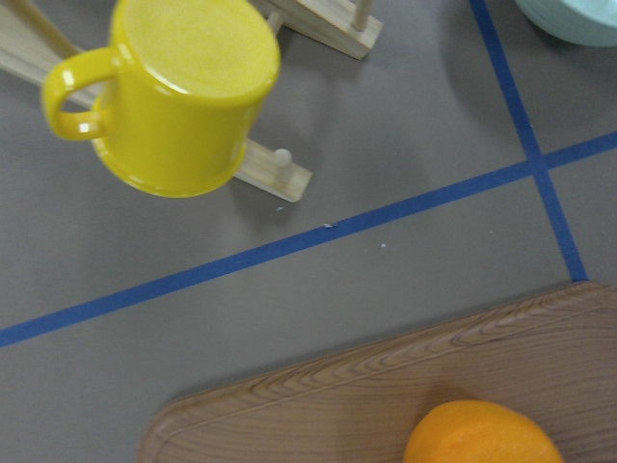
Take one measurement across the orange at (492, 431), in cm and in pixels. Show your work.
Actual size ≈ 6.2 cm
Edges: (413, 431), (544, 431)
Size in pixels = 544 - 413 = 131 px
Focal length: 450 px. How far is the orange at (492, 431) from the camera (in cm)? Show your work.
Depth = focal length · actual size / size in pixels = 450 · 6.2 / 131 = 21.3 cm
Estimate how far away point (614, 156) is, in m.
0.285
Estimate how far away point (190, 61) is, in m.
0.167
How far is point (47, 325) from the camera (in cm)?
26.5
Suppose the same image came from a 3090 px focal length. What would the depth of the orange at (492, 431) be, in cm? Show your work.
Depth = focal length · actual size / size in pixels = 3090 · 6.2 / 131 = 146.2 cm
